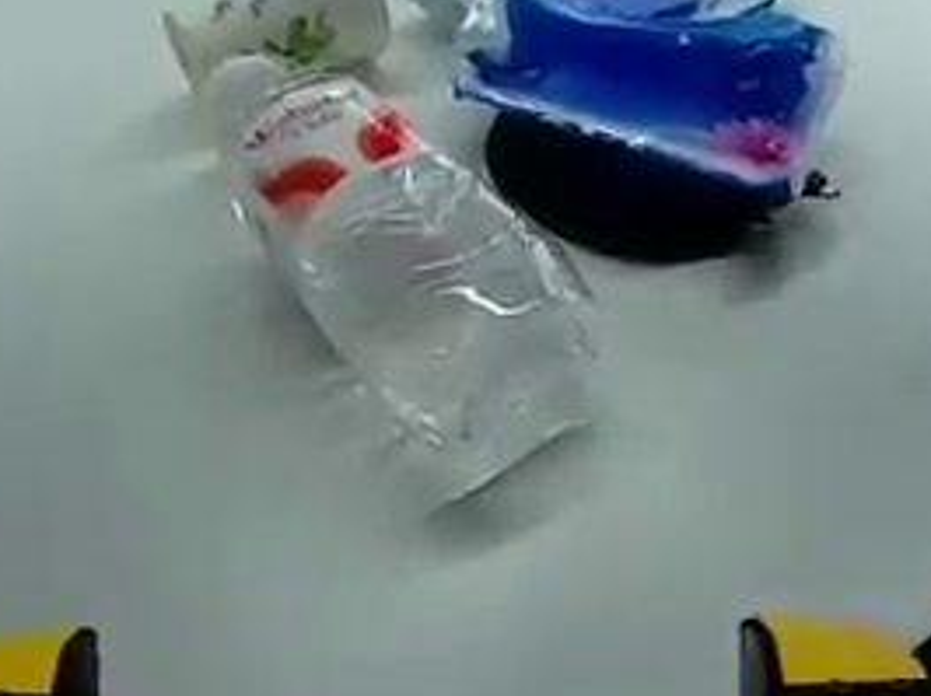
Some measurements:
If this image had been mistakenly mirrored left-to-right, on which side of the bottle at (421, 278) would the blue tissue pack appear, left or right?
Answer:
left
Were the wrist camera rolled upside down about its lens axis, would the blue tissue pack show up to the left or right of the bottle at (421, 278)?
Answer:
left
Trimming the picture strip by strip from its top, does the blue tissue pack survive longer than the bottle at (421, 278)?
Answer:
no
